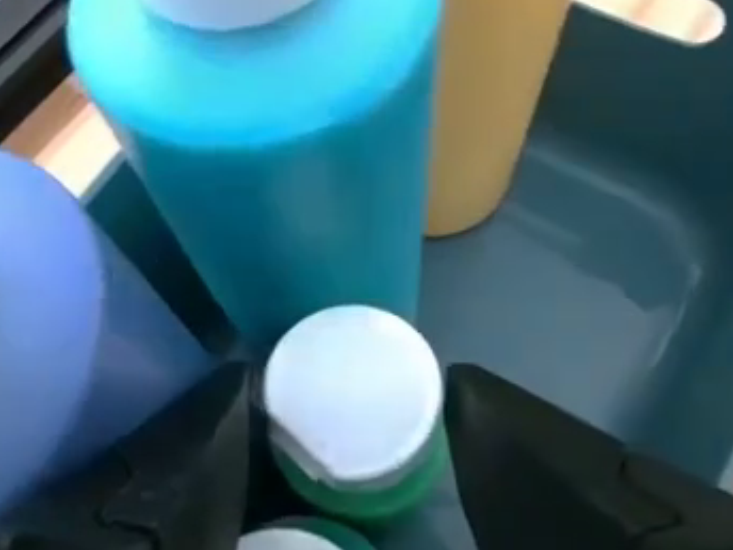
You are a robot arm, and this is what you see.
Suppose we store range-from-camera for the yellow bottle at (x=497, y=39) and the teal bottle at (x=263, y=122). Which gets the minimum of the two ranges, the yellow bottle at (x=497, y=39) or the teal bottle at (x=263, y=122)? the teal bottle
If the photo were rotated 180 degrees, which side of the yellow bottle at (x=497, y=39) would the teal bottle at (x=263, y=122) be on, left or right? right
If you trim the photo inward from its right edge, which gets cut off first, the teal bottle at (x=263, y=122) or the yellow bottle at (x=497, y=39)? the yellow bottle
